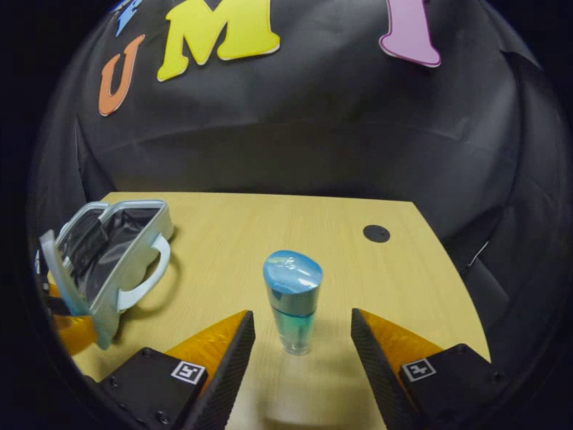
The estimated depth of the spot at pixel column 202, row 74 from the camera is 16 in.
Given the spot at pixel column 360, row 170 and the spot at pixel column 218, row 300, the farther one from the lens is the spot at pixel column 360, row 170.
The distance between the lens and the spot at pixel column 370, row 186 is 21 in.
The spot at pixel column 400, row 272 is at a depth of 13 in.
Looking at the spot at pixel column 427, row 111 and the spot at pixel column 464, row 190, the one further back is the spot at pixel column 464, row 190.
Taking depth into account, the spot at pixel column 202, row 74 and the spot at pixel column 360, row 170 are 18 in apart.
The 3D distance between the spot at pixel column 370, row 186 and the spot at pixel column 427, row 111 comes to 10 in.
